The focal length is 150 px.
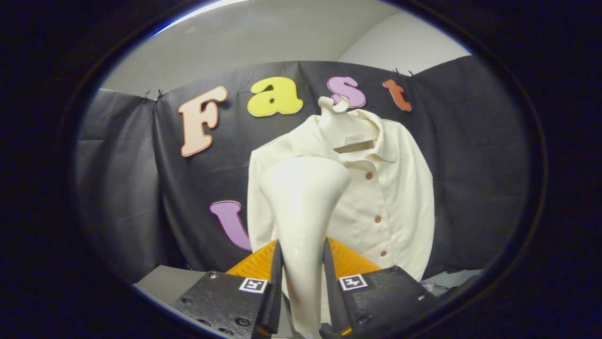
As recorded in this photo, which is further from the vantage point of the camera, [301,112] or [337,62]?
[337,62]

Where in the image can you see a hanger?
(333,108)

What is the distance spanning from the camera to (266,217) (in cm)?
23.2

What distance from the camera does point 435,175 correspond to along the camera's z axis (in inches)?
25.59

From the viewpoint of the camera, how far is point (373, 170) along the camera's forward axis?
0.833ft

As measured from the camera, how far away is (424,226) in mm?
270

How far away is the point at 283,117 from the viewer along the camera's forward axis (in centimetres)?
56.9

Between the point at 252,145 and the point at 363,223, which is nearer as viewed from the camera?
the point at 363,223

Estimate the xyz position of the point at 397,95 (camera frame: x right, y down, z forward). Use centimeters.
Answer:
(57.2, -56.1, 69.0)

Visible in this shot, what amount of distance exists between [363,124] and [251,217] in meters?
0.295

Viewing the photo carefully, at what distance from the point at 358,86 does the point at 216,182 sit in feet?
2.819

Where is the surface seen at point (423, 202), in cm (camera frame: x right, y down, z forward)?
(28.6, 7.4, 28.0)

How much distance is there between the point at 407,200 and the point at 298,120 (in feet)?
1.643

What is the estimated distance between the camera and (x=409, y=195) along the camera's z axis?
27.2 cm

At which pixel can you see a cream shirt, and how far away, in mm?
(390, 197), 261 mm

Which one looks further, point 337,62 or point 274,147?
point 337,62

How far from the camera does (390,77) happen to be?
2.304 ft

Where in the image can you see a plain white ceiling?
[263, 37]

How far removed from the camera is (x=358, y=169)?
0.253 meters

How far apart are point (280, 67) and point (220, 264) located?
112.6 cm
